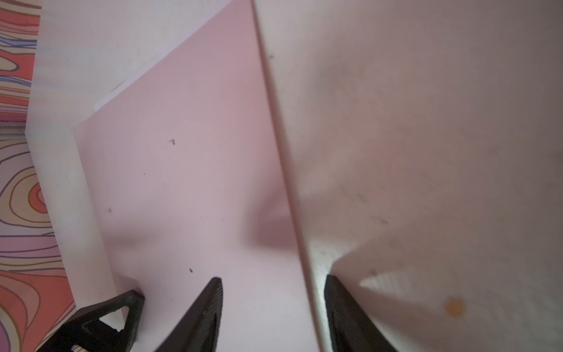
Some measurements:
Of the cover at column 183, row 183 and the surface at column 113, row 213, the more remote from the camera is the surface at column 113, row 213.
The 3D distance between the surface at column 113, row 213 and the cover at column 183, row 183 comes to 13.7 cm.
From where the picture was taken, the surface at column 237, row 312 is about 13.6 cm away.
As far as I can tell, the surface at column 396, row 116 is 6.8 cm from the camera.
Ranking the surface at column 262, row 36 and the surface at column 448, row 269 by depth, the farther comes out as the surface at column 262, row 36.
In terms of distance to the camera, between the surface at column 497, row 314 and the surface at column 220, row 204 the larger belongs to the surface at column 220, row 204.
A string stretched from the surface at column 262, row 36 to the surface at column 396, row 116 would measure 6.6 cm.
Going straight from the surface at column 497, row 314 to the surface at column 220, row 204 covers 12.2 cm.
